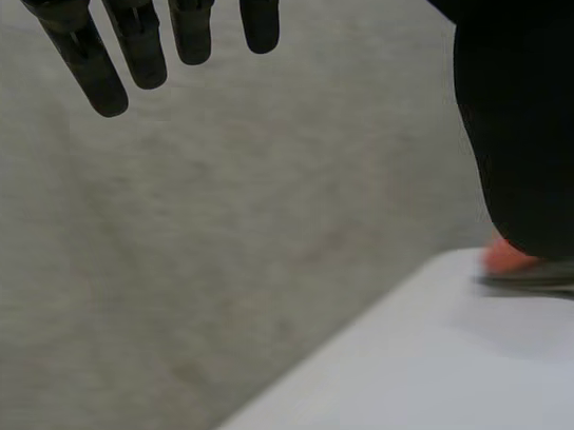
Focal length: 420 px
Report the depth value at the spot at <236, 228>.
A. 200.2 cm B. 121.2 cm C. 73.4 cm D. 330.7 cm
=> C
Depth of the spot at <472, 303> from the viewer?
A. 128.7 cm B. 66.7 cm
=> B
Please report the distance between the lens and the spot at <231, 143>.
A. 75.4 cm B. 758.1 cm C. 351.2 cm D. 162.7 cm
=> A
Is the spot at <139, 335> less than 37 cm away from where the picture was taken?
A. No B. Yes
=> A
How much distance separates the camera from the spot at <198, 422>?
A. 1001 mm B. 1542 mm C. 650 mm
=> C
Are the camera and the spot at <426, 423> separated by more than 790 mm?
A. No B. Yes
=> A
